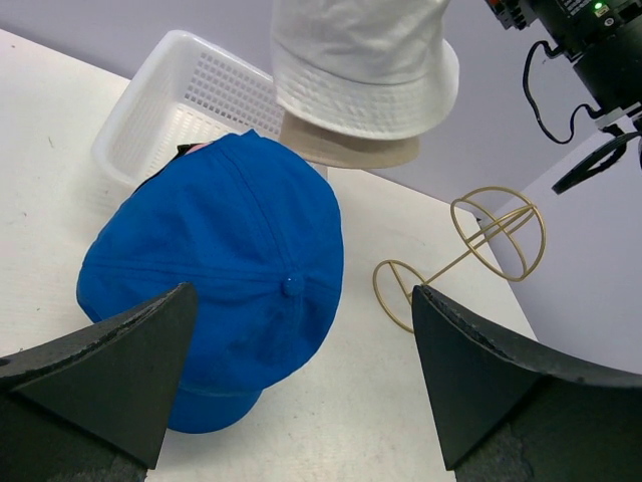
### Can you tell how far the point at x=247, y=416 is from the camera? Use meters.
It's 0.405 m away.

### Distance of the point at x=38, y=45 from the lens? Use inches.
21.5 in.

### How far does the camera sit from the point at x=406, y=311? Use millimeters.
Its depth is about 642 mm.

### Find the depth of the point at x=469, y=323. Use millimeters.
The depth is 101 mm.

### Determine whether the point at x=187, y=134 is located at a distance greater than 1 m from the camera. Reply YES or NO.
NO

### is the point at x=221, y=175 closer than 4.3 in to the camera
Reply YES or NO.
NO

